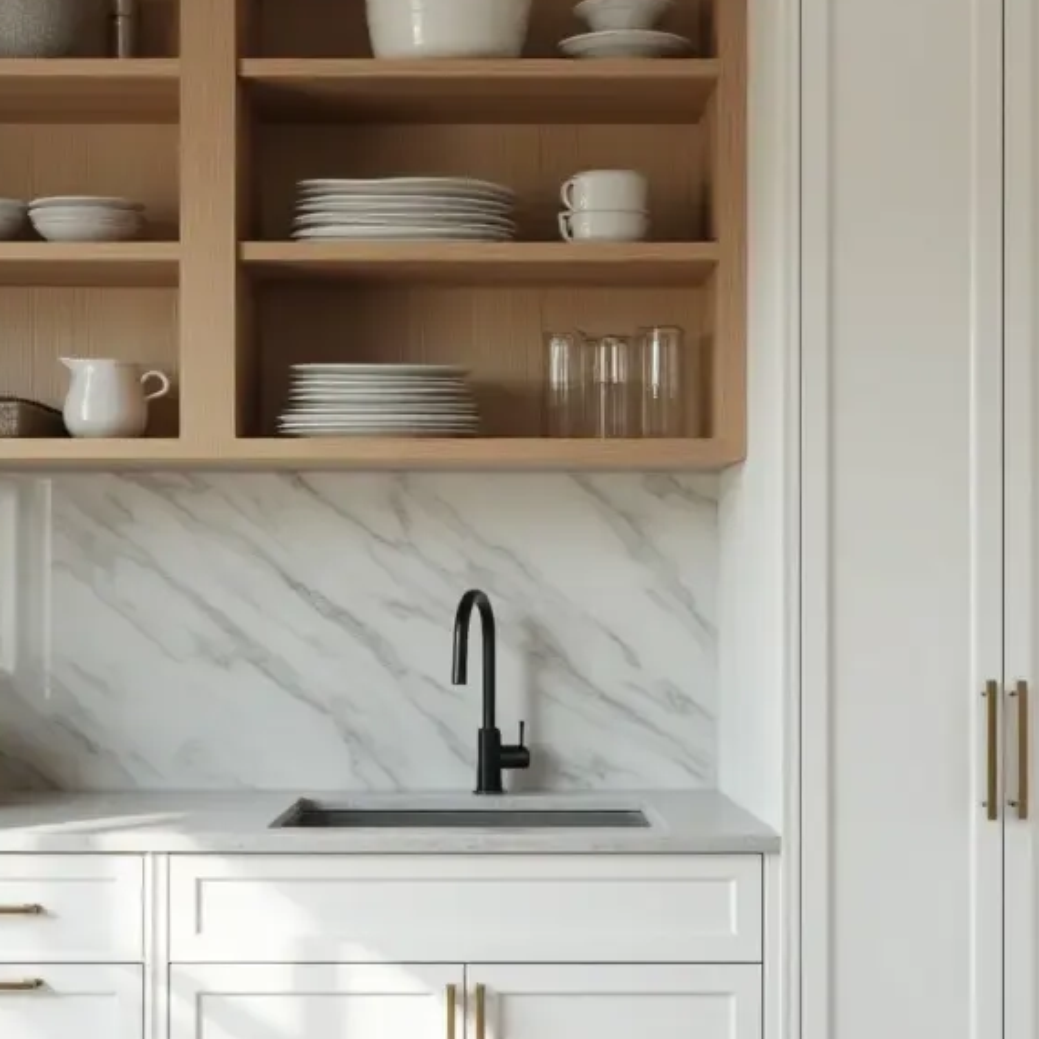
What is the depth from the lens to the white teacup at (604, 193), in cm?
315.0
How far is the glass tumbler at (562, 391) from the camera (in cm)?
325.4
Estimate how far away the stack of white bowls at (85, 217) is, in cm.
317.6
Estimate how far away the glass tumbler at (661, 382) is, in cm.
322.7
